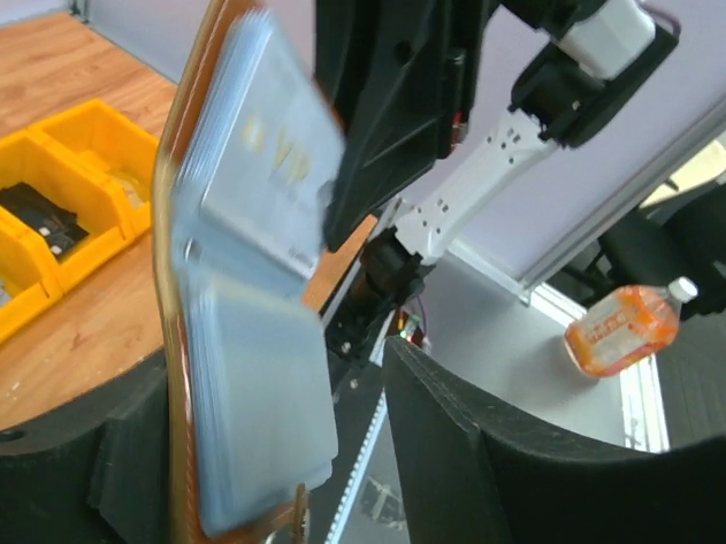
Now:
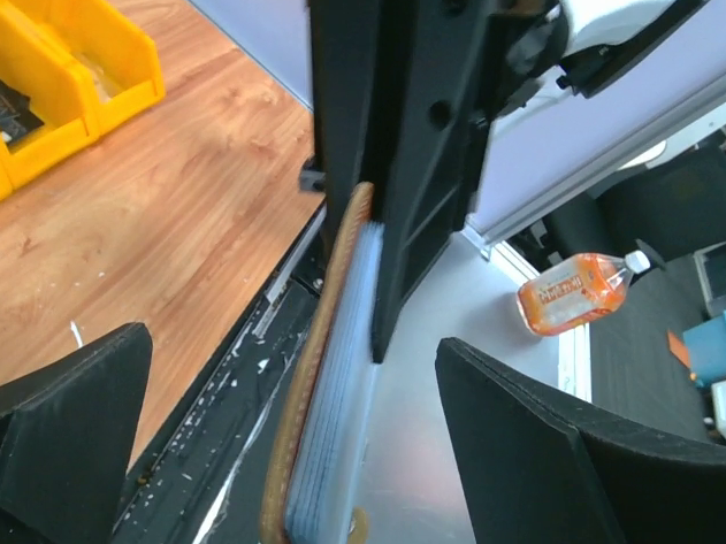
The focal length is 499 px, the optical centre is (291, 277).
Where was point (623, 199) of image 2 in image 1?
[693, 221]
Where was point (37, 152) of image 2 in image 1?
[81, 259]
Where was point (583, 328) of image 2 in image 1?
[648, 365]
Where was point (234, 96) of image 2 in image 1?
hidden
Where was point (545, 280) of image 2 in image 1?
[590, 318]
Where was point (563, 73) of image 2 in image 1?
[542, 127]
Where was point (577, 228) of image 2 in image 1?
[644, 258]
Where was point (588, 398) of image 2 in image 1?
[663, 440]
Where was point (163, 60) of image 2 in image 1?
hidden
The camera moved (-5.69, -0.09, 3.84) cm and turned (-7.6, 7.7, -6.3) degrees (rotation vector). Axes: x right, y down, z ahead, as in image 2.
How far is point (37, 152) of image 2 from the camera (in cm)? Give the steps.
Match in image 1: (81, 259)
Lens distortion: small
Without the rotation = (81, 259) rotated by (7.6, -7.7, 6.3) degrees = (0, 159)
Disparity in x = 0 − 37 = -37 px
Pixels from centre = 0 − 291 = -291 px
Depth = (focal length × move right − pixels from centre × move ahead) / disparity = (499 × (-5.69) − (-291) × 3.84) / (-37) = (-2839.31 − (-1117.44)) / (-37) = -1721.87 / (-37) = 46.5 cm
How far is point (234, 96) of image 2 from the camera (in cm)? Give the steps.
Match in image 1: hidden, so can't triangulate
Depth ≈ 73.6 cm
